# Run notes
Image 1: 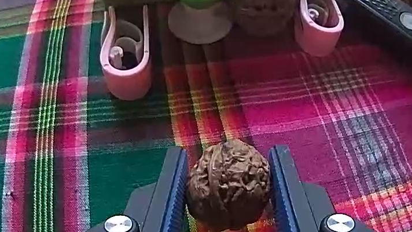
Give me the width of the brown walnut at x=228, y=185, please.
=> 26 millimetres.
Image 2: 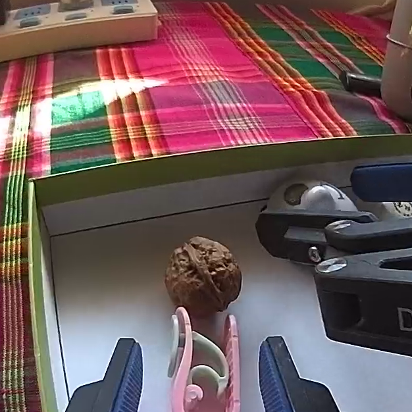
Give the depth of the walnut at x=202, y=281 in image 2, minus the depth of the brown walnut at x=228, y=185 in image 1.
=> 43 millimetres.
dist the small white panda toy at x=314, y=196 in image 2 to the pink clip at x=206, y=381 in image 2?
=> 91 millimetres.
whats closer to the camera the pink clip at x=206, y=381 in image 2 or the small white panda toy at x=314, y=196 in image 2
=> The pink clip.
